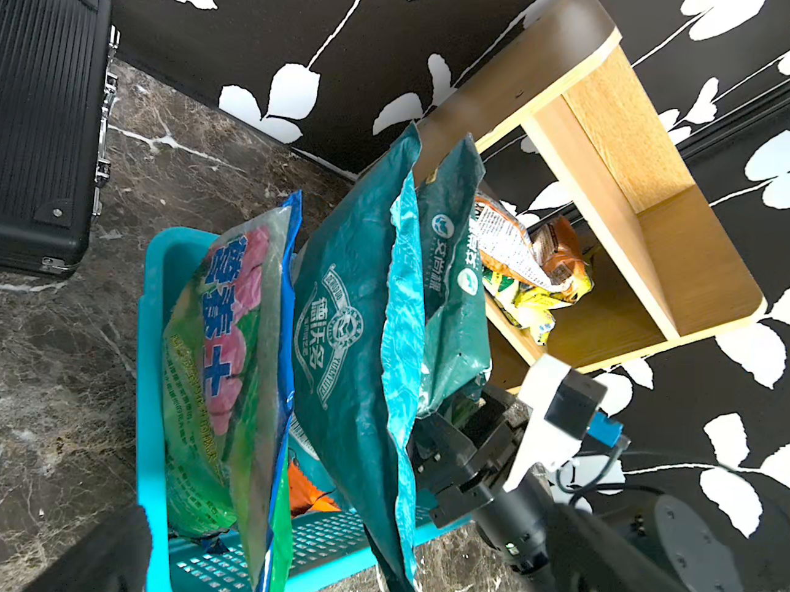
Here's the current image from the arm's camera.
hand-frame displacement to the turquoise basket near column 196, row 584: left by 10 centimetres, down by 20 centimetres, forward by 10 centimetres
